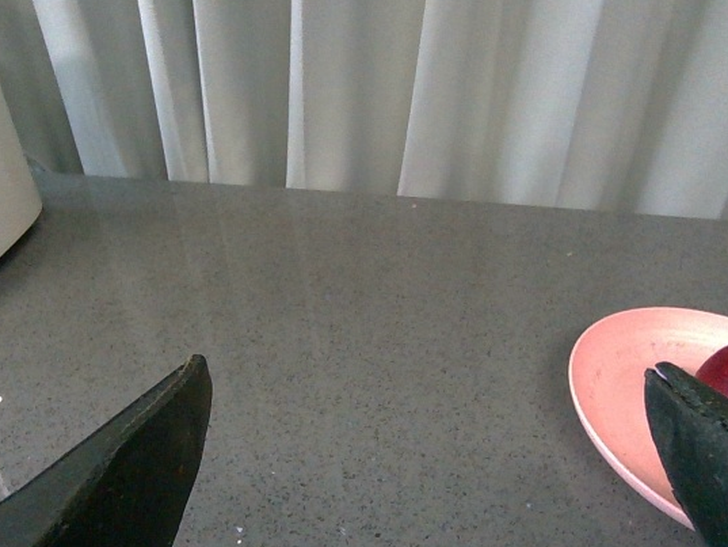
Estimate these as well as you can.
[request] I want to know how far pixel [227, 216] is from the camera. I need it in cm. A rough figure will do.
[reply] 69 centimetres or so.
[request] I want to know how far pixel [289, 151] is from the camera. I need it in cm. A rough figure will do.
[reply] 72 centimetres or so.
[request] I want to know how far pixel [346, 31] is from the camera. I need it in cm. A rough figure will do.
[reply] 62 centimetres or so.
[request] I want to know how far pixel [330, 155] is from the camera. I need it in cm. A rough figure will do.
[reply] 72 centimetres or so.
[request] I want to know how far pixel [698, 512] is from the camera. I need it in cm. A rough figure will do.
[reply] 8 centimetres or so.
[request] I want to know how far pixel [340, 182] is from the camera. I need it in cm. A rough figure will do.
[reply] 75 centimetres or so.
